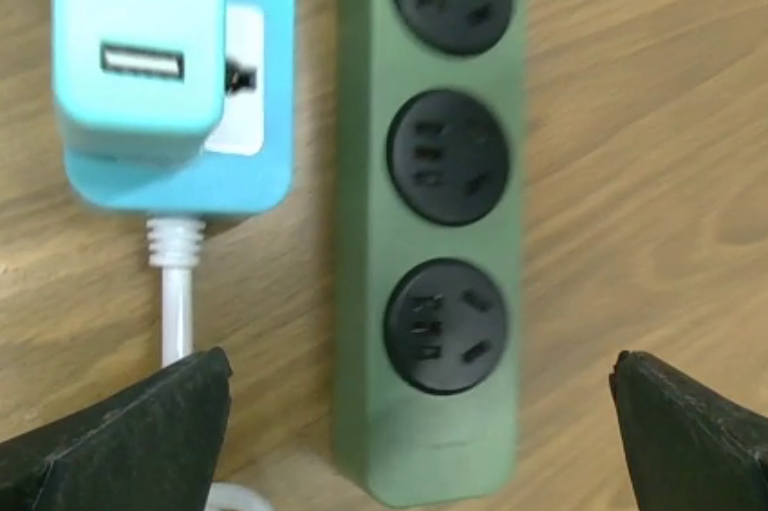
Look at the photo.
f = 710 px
Question: Sideways, where's the teal USB strip at <268, 134> compared to the fingertips, in millimeters? Reply in plain English.
Answer: Just about 36mm left.

Question: How far does the arm still need to advance before the fingertips are even with the teal USB strip at <268, 134>, in millimeters? Reply in plain English.
Answer: About 50mm, forward only.

